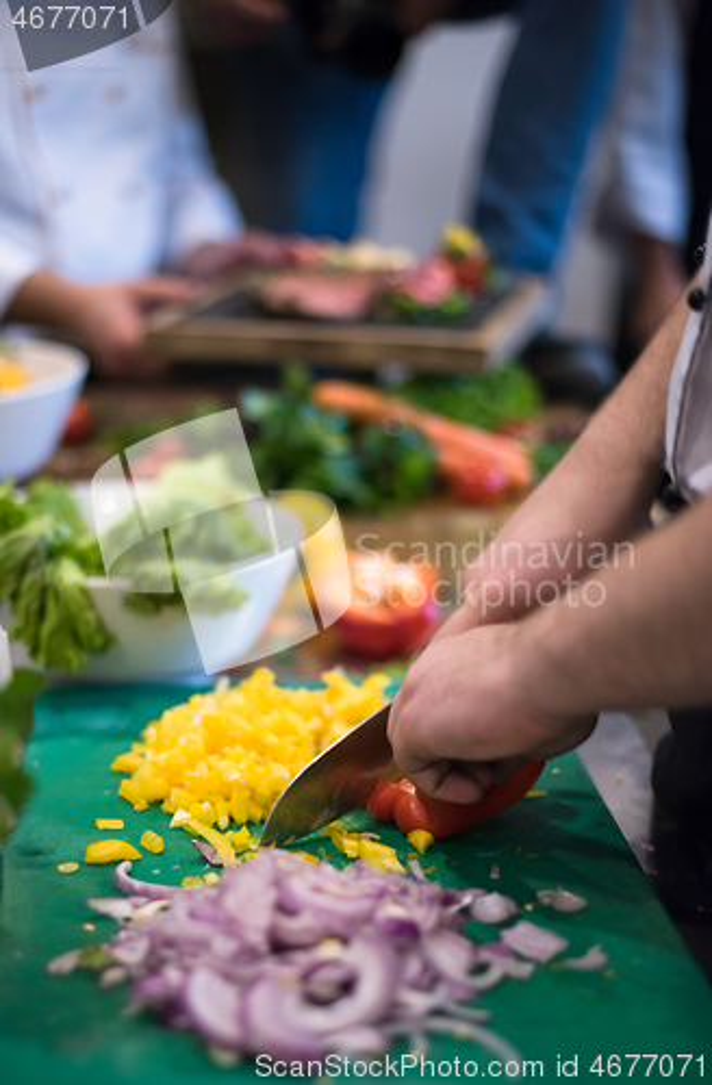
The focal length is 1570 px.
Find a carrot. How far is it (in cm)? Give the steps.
Location: (437, 432)
Opposite edges: (318, 385), (532, 474)
Apparent size = √((532 − 318)² + (474 − 385)²) = 232 px
True size ≈ 21.9 cm
Distance = focal length × true size / apparent size = 1570 × 21.9 / 232 = 148.2 cm
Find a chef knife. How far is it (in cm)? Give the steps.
Location: (335, 782)
Opposite edges: (263, 845), (389, 712)
Apparent size = √((389 − 263)² + (845 − 712)²) = 183 px
True size ≈ 9.6 cm
Distance = focal length × true size / apparent size = 1570 × 9.6 / 183 = 82.4 cm
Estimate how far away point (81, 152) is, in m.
1.83
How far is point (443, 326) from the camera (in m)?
1.73
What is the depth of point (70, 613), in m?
0.96
